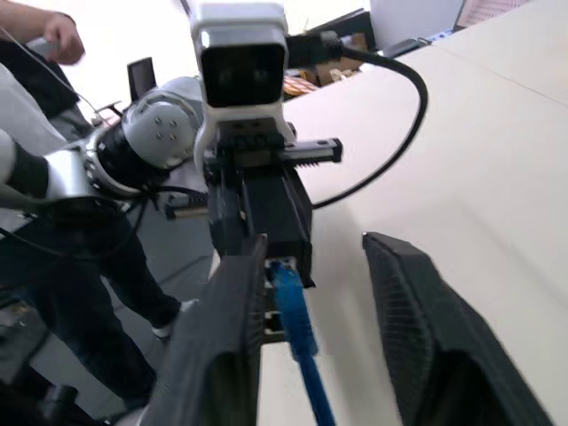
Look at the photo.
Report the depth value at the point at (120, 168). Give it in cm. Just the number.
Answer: 27.8
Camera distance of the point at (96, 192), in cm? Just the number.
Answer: 29.6
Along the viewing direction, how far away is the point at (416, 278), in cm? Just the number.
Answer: 7.1
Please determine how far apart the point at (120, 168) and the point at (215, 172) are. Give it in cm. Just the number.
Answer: 14.4
